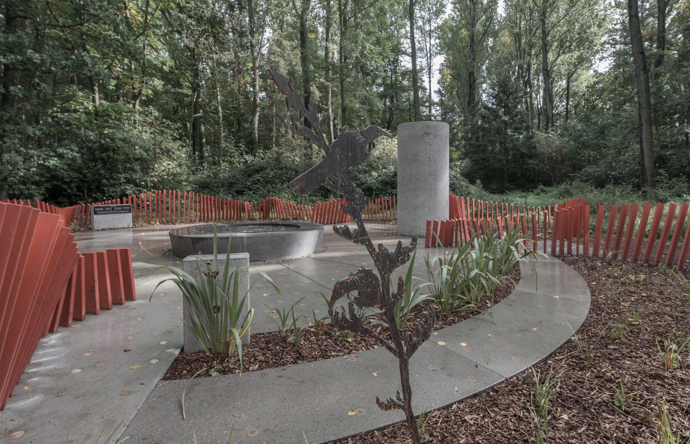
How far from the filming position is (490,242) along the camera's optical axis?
3882 millimetres

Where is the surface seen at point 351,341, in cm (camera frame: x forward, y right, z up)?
(282, 6, -94)

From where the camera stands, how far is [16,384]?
7.42 feet

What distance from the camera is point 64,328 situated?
10.6 ft

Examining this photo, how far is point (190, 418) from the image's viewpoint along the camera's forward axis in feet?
6.27

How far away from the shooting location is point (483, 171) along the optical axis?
2540 centimetres

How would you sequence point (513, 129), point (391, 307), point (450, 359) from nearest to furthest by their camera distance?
point (391, 307)
point (450, 359)
point (513, 129)

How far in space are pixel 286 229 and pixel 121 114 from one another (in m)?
12.9

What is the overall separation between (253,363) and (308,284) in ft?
6.89

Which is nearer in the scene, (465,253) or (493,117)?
(465,253)

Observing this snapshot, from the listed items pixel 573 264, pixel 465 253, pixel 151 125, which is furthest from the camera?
pixel 151 125

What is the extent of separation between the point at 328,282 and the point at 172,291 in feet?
6.18

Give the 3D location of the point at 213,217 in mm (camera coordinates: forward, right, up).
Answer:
(14653, -5220, 180)

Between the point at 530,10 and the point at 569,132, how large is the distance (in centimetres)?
1253

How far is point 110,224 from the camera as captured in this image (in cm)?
1162

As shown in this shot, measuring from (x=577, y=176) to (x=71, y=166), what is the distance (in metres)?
23.8

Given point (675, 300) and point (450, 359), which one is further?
point (675, 300)

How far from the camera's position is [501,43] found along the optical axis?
31.6 meters

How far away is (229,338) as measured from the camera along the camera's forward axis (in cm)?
258

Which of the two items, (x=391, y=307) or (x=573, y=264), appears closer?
(x=391, y=307)

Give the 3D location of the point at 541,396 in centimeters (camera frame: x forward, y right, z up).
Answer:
(192, 108, -96)

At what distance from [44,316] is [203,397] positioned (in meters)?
1.64

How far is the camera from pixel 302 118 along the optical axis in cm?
143
